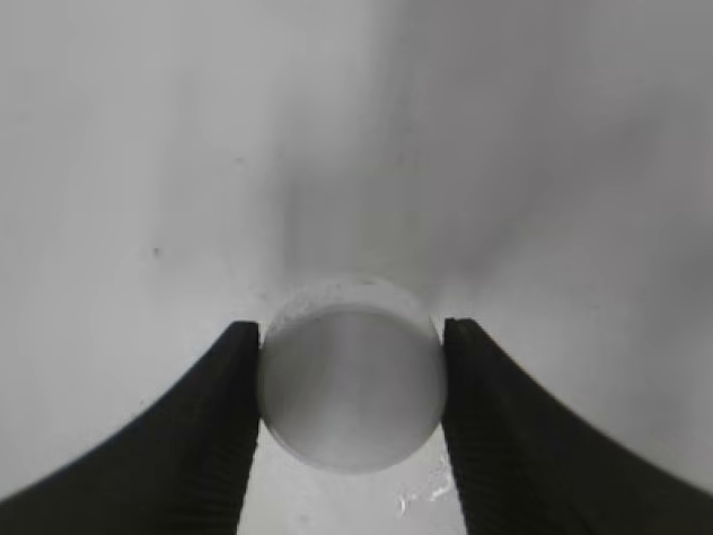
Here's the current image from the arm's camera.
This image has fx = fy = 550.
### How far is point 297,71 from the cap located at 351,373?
7.5 centimeters.

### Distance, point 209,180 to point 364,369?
7.1 centimeters.

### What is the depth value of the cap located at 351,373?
10.9 centimeters.

